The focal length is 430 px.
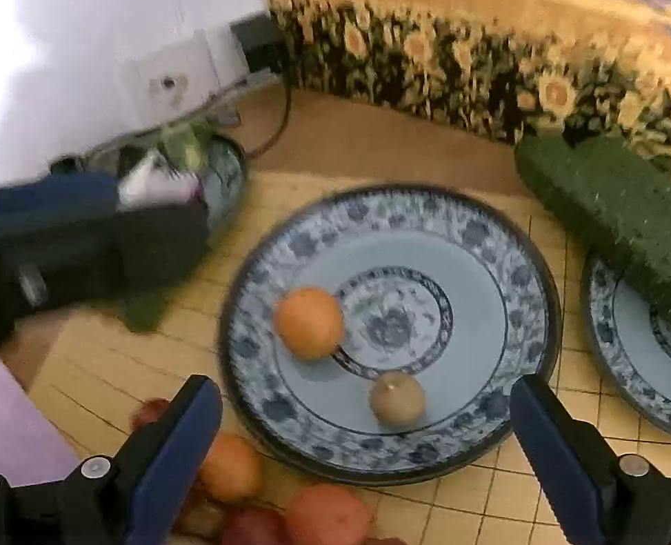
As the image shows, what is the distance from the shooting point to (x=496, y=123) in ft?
0.941

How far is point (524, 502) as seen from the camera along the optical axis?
153mm

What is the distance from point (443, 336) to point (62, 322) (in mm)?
278

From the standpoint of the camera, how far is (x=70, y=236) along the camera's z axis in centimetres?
6.6

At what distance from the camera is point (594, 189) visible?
181 millimetres

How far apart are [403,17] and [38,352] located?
1.237ft

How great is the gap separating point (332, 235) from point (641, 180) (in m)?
0.183

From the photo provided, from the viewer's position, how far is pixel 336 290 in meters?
0.236

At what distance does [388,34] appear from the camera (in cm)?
29.1

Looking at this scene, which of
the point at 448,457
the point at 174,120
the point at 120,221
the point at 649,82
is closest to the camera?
the point at 120,221

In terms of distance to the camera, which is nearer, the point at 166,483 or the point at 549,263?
the point at 166,483

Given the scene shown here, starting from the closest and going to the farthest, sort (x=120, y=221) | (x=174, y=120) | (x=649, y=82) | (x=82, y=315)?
(x=120, y=221)
(x=649, y=82)
(x=82, y=315)
(x=174, y=120)

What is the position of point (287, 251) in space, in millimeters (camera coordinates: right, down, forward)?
(-29, -12, 252)

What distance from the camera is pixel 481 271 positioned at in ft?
0.727

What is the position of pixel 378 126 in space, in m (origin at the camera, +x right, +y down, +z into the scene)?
(0.035, -0.122, 0.338)

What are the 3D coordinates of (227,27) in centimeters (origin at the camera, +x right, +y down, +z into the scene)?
(-11.0, -23.7, 35.7)

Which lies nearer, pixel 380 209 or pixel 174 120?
pixel 380 209

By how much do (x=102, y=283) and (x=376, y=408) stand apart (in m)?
0.135

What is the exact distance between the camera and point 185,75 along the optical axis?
376 millimetres

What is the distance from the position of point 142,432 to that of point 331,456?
0.360 feet

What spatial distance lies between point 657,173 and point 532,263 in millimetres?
93

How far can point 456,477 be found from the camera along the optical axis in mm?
168

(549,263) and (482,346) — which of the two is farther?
(549,263)
